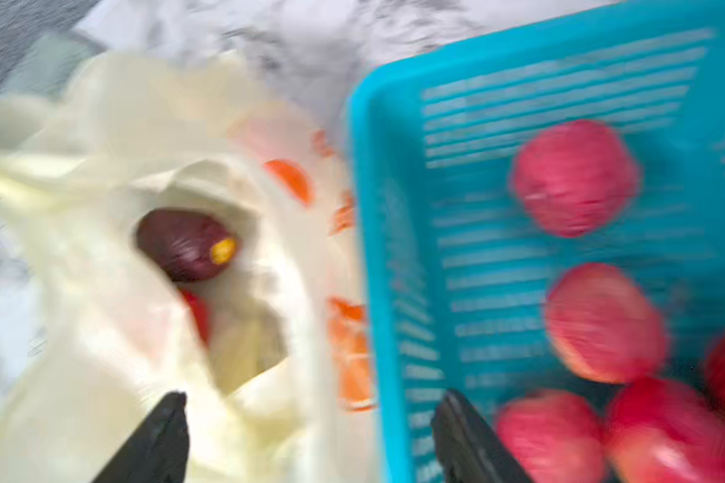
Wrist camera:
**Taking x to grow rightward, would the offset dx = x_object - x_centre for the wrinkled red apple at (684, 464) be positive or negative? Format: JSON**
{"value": "positive"}

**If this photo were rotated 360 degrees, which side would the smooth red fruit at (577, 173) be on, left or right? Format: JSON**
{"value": "right"}

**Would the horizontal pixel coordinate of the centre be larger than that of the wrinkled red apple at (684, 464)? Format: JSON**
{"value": "no"}

